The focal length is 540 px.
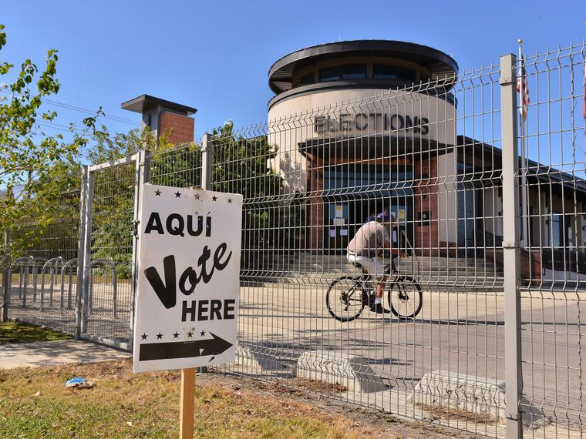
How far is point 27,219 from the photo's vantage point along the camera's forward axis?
28.2ft

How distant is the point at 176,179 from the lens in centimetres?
681

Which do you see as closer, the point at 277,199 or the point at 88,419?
the point at 88,419

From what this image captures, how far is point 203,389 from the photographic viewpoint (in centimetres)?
514

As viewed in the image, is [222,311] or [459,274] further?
[459,274]

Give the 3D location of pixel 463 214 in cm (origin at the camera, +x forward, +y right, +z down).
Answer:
(420, 130, -4)

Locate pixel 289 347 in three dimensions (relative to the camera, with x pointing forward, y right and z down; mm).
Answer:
(6531, -42, 1540)

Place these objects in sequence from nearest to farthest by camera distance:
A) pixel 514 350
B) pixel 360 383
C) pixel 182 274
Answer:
1. pixel 182 274
2. pixel 514 350
3. pixel 360 383

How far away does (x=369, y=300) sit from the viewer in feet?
16.8

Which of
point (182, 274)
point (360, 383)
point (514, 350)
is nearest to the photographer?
point (182, 274)

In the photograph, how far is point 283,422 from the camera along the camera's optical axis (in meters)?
4.25

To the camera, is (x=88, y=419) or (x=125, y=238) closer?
(x=88, y=419)

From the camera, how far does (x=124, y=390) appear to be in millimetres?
5042

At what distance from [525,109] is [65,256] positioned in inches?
289

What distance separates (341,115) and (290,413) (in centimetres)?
266

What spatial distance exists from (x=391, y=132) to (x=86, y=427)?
337 cm

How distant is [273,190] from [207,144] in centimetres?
106

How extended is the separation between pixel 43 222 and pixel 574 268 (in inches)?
297

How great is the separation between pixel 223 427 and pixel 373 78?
2257 centimetres

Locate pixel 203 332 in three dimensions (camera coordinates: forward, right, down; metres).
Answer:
(2.88, -0.47, 0.60)

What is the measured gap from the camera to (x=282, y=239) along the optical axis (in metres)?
5.53

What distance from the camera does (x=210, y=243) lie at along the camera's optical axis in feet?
9.57

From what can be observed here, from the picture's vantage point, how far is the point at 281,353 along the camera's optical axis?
590 cm
